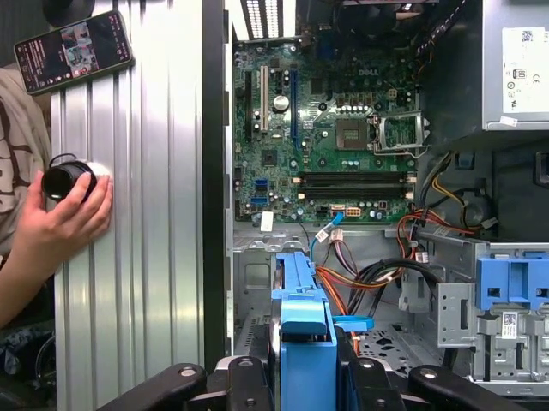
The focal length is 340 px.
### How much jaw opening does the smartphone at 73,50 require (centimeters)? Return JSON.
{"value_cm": 7.8}

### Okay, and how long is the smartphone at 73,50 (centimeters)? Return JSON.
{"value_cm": 16.2}

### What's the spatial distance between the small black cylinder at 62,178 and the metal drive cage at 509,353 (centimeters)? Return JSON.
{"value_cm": 54.1}

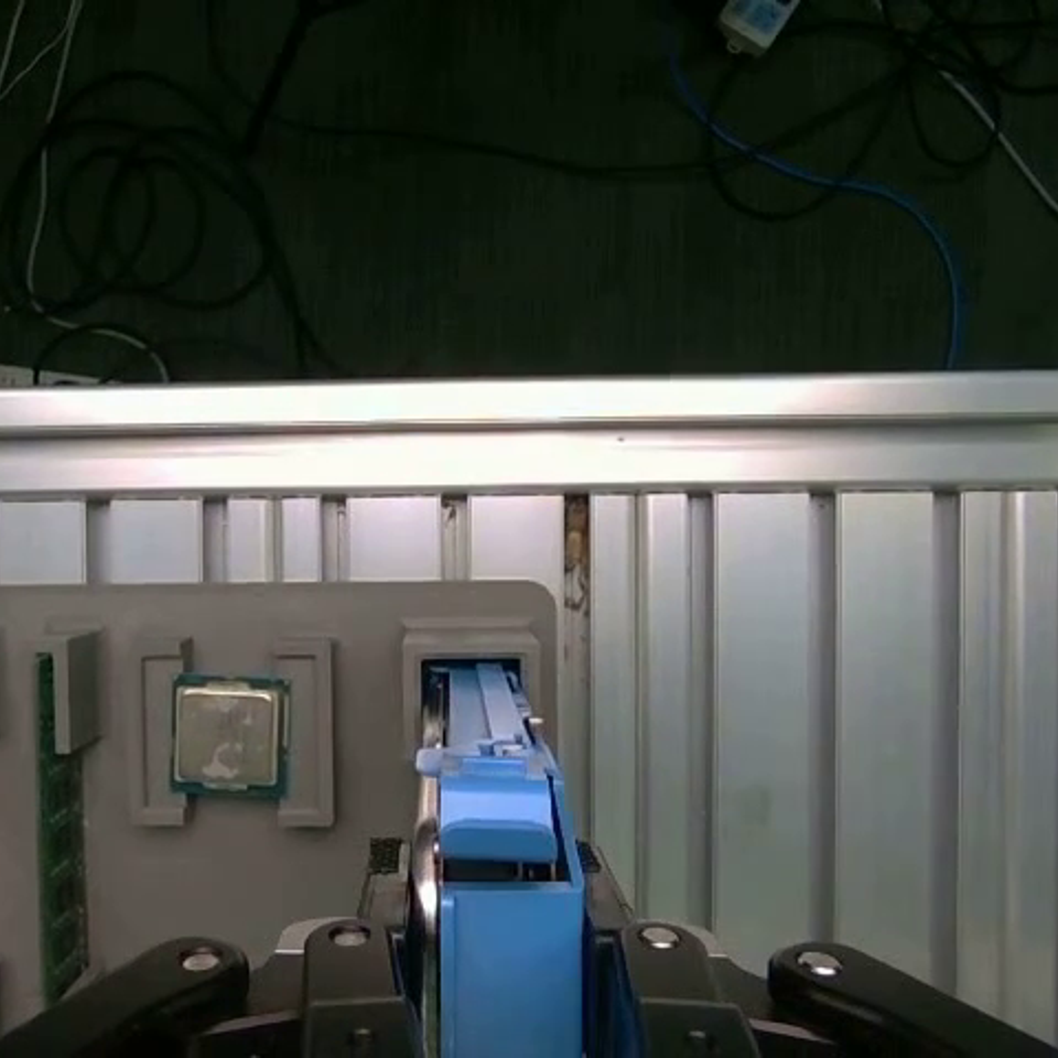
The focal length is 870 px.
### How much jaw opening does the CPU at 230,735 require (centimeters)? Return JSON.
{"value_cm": 3.6}

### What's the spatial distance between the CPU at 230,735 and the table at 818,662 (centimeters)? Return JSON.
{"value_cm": 19.1}

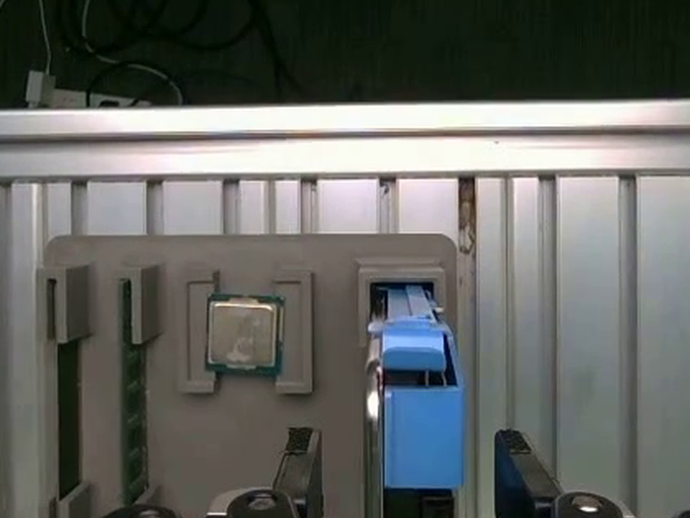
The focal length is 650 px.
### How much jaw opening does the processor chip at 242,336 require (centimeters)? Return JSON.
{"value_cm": 3.6}

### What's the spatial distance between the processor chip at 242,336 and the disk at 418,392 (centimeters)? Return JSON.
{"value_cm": 16.0}

